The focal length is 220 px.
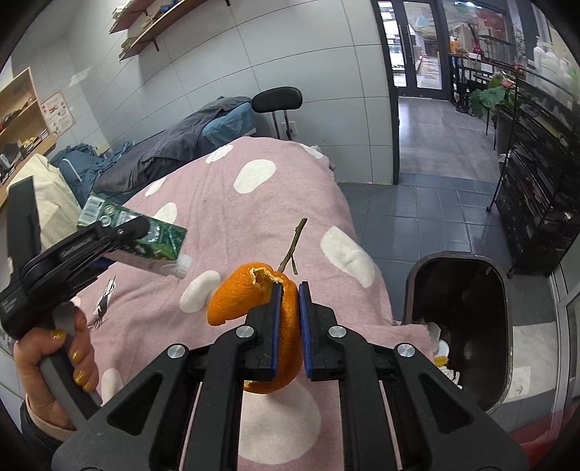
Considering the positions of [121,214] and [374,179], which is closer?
[121,214]

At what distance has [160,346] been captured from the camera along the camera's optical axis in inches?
7.14

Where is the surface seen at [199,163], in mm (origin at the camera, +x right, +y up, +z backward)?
(-213, 163, -466)

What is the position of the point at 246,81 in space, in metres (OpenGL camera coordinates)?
(-0.277, 0.947, -1.122)

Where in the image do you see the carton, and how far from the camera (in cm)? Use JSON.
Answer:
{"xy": [164, 242], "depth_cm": 19.1}

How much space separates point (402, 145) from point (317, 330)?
233.7cm

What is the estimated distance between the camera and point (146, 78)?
122.1 cm

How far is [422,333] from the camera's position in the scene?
0.162 meters

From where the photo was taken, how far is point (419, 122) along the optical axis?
2.277 meters

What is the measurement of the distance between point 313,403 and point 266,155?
0.349 m

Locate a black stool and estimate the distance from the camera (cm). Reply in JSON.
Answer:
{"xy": [278, 99], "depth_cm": 102.7}

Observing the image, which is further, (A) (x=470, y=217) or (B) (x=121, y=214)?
(A) (x=470, y=217)

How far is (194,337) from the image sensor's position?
180 mm

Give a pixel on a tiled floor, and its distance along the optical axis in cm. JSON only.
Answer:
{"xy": [434, 203], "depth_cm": 114.6}

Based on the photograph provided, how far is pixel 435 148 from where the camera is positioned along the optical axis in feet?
5.825

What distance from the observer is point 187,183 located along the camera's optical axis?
41.9cm

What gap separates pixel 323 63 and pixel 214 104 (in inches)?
24.18

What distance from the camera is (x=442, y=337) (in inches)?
19.20

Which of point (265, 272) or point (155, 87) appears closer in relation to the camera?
point (265, 272)

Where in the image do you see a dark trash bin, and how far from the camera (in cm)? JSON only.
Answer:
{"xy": [468, 325], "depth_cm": 37.9}

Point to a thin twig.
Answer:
[292, 247]

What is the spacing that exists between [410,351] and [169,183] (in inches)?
21.47
